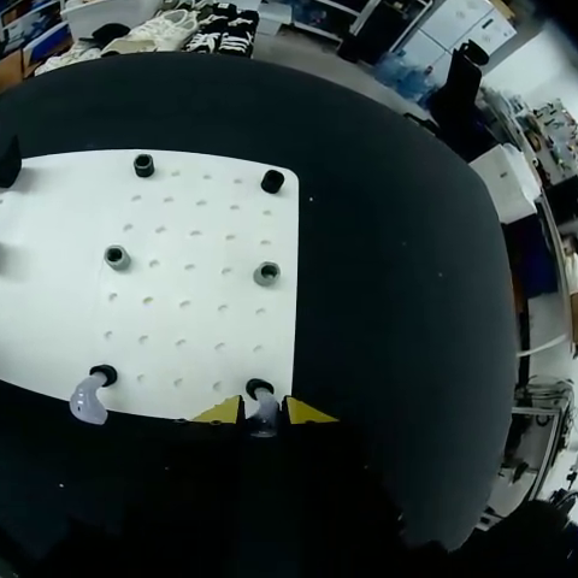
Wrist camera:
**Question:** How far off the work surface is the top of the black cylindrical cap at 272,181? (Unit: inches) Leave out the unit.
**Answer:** 0.8

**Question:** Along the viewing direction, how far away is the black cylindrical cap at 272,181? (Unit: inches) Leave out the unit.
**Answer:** 5.5

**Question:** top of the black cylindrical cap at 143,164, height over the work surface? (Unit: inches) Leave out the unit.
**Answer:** 0.8

